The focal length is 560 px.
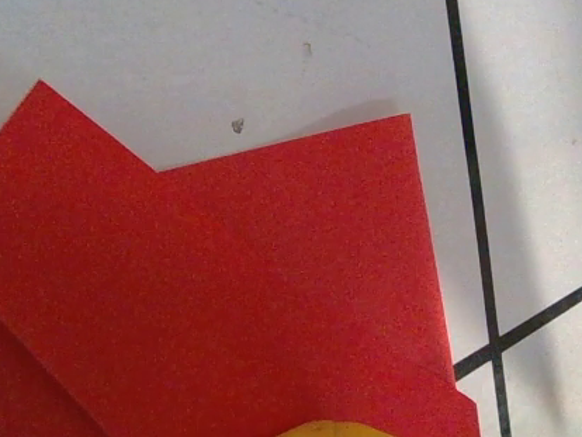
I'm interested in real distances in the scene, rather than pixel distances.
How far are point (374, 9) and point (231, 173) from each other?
0.143 ft

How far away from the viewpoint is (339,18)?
0.097 m

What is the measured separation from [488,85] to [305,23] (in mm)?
50

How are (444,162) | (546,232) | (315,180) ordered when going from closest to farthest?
(315,180), (444,162), (546,232)

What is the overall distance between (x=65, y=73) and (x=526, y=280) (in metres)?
0.109

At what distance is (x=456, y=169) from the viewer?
0.376ft

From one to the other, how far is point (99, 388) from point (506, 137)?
3.95 inches

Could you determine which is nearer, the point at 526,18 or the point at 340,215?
the point at 340,215

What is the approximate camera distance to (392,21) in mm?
104

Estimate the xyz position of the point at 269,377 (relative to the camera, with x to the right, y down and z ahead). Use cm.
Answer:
(-0.3, 2.4, 8.3)

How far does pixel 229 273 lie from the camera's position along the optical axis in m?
0.080

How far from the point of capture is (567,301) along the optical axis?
14.2cm

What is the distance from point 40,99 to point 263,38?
0.114 feet

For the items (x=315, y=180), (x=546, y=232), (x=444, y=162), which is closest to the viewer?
(x=315, y=180)

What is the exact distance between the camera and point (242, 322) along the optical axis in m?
0.081

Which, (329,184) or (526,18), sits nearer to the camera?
(329,184)

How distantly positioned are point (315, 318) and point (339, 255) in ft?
0.038

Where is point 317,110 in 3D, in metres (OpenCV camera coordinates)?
(0.004, -0.018, 0.094)

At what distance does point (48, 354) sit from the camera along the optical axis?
6.7 cm

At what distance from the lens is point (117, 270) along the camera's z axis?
0.235ft

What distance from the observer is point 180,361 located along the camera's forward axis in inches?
2.98

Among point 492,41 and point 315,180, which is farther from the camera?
point 492,41

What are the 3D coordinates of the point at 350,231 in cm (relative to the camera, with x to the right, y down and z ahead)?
(1.0, 0.2, 9.5)
